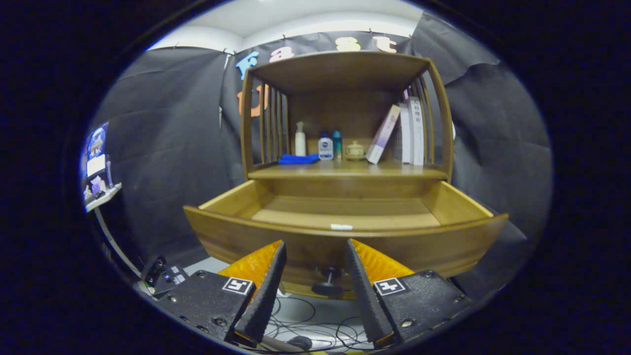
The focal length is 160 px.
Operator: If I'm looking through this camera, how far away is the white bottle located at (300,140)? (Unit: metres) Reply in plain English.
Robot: Seen from the camera, the white bottle located at (300,140) lies at a depth of 0.65 m.
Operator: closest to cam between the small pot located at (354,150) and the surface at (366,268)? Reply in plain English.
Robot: For the small pot located at (354,150) versus the surface at (366,268), closer to the camera is the surface at (366,268).
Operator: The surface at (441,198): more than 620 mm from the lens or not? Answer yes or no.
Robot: no
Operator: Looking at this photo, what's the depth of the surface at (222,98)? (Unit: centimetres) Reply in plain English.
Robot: Seen from the camera, the surface at (222,98) lies at a depth of 93 cm.
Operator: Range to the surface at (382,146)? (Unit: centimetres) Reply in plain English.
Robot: The camera is separated from the surface at (382,146) by 47 cm.
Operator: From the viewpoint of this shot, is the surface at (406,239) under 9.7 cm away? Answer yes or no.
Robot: no
